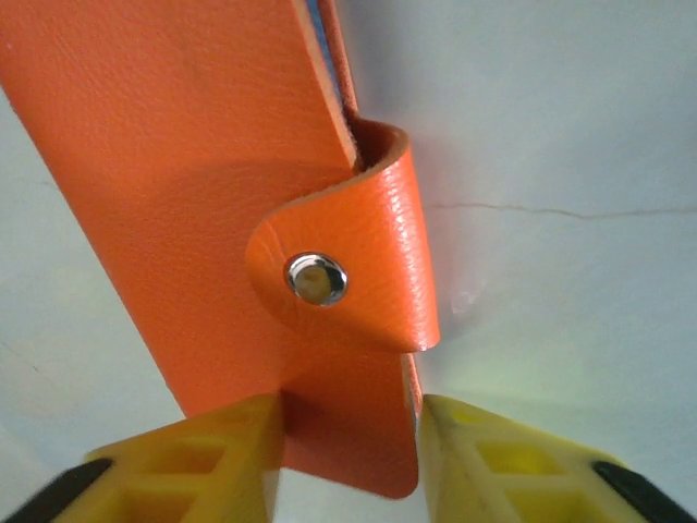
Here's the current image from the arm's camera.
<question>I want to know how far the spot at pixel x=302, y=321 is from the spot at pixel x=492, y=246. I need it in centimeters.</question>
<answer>3.5 centimeters</answer>
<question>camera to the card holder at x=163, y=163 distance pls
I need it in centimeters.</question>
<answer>7.0 centimeters</answer>
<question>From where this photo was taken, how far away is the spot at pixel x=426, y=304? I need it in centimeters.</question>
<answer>6.5 centimeters</answer>
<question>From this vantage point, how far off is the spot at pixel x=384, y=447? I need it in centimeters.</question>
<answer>8.7 centimeters</answer>
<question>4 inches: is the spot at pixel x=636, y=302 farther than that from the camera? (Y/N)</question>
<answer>N</answer>
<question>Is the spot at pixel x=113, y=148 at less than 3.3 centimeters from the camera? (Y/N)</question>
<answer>N</answer>
